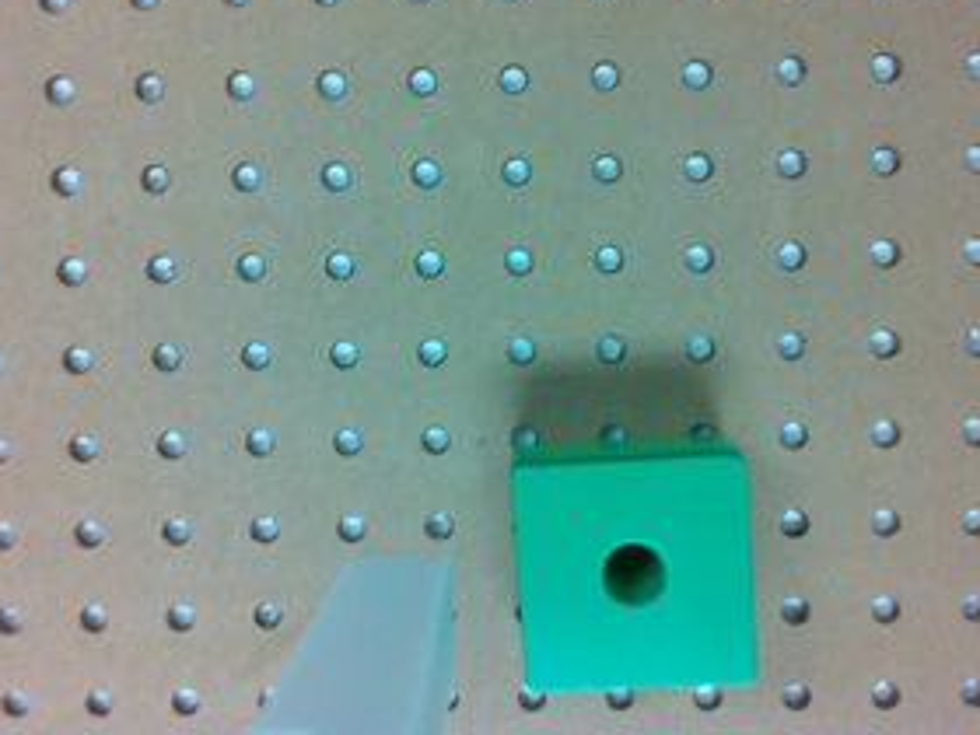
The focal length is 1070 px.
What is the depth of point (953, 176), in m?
0.293
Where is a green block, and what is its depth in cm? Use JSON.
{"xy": [635, 561], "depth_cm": 29.3}
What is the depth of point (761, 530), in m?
0.303
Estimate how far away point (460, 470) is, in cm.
30.4
